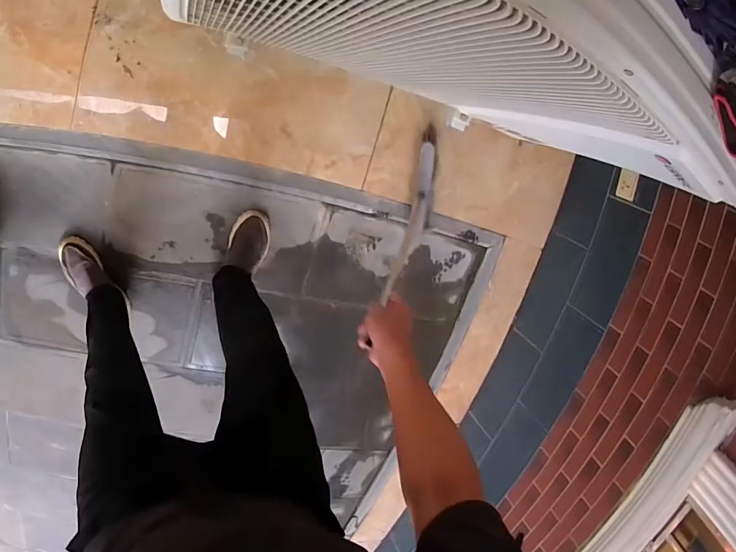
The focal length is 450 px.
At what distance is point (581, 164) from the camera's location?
150.4 centimetres

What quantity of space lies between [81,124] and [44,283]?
44.9 centimetres

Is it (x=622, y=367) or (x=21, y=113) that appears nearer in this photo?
(x=21, y=113)

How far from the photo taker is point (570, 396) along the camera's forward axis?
134.6 cm

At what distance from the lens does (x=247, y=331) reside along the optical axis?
785 millimetres

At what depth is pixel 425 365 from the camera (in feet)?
5.260

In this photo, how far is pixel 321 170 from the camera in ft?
3.824

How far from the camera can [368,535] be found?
1.821 meters

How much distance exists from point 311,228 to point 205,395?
2.068 feet

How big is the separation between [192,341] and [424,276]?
0.755 m

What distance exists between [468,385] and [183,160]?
127.1 centimetres

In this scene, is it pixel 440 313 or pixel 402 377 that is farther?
pixel 440 313

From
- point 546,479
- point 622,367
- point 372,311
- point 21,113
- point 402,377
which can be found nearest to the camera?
point 402,377

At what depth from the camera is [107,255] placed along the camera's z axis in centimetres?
104.7

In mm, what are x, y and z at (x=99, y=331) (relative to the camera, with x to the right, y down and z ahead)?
(-625, 128, 908)

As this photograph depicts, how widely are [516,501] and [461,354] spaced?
0.583m

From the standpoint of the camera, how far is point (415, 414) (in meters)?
0.530

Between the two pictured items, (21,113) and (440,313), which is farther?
(440,313)

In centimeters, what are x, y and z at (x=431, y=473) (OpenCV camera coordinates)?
(8.2, 21.8, 46.9)

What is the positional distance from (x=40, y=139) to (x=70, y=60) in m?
0.219

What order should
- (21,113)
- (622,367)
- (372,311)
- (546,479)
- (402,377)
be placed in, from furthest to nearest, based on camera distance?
(546,479) > (622,367) > (21,113) > (372,311) > (402,377)

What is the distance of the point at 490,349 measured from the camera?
1.617m

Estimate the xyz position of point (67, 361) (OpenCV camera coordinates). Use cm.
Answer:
(-89.8, 25.9, 111.0)
